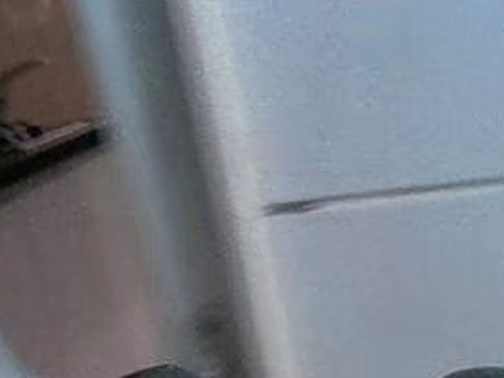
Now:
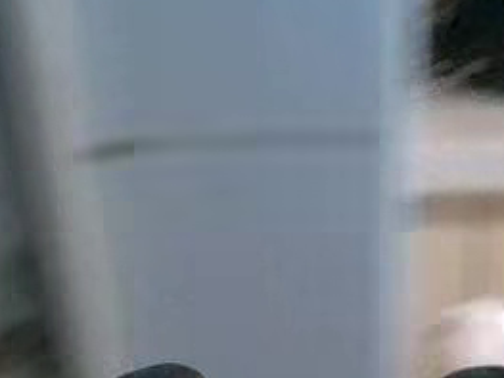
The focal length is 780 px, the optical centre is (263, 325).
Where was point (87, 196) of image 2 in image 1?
[265, 253]
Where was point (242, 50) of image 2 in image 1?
[416, 94]
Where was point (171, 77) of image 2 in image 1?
[344, 129]
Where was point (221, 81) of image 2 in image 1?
[396, 127]
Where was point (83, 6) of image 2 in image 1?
[253, 69]
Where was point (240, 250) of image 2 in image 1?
[424, 296]
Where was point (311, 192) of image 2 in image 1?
[497, 232]
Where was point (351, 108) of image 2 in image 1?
out of view
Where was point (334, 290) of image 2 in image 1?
out of view
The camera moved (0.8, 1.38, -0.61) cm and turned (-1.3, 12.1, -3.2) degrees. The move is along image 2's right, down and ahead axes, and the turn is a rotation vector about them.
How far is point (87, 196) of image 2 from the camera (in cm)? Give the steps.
Same point in image 1: (265, 253)
Lens distortion: small
Without the rotation = (265, 253) rotated by (1.3, -12.1, 3.2) degrees = (102, 229)
Shift in y = 229 - 196 = 33 px
Pixels from centre = 229 - 325 = -96 px
Depth = (focal length * move down - pixels from centre * move ahead) / shift = (780 * 1.38 - (-96) * (-0.61)) / 33 = (1076.4 - 58.56) / 33 = 1017.84 / 33 = 30.8 cm
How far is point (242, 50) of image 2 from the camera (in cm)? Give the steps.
Same point in image 1: (416, 94)
Lens distortion: small
Without the rotation = (416, 94) rotated by (1.3, -12.1, 3.2) degrees = (263, 84)
Shift in y = 84 - 50 = 34 px
Pixels from centre = 84 - 325 = -241 px
Depth = (focal length * move down - pixels from centre * move ahead) / shift = (780 * 1.38 - (-241) * (-0.61)) / 34 = (1076.4 - 147.01) / 34 = 929.39 / 34 = 27.3 cm
